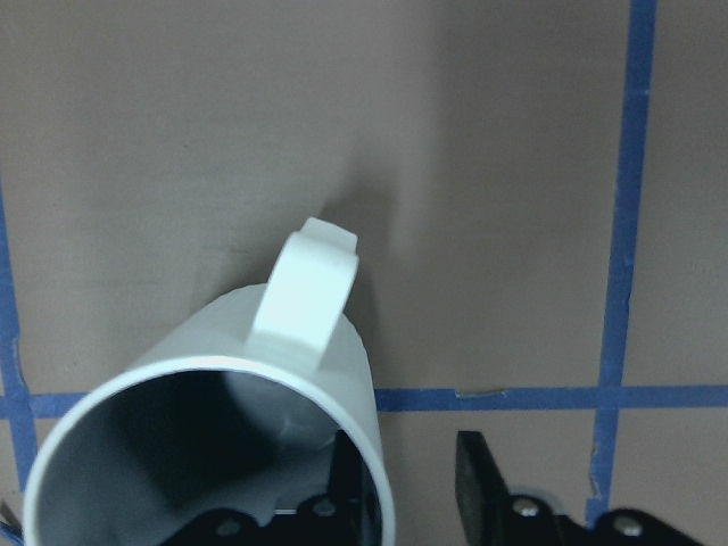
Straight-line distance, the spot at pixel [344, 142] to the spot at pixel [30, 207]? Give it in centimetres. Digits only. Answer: 12.0
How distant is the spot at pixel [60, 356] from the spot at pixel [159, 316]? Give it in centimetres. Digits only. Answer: 4.3
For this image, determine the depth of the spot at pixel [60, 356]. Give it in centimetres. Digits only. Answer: 20.9
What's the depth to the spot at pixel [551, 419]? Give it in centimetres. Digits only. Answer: 22.2
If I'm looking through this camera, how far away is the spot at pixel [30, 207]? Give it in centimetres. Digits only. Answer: 19.8
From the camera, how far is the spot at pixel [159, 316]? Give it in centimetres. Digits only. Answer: 20.7
